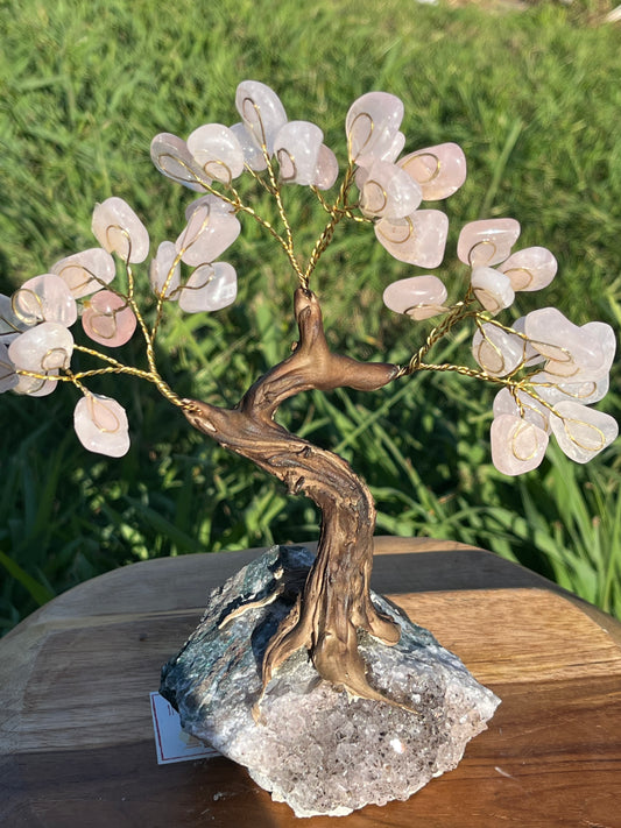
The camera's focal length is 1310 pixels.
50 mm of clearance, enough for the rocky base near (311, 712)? No
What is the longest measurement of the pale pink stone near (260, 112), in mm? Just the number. 24
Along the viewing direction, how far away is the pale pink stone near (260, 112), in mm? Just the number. 418
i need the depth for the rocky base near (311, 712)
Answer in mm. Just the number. 449
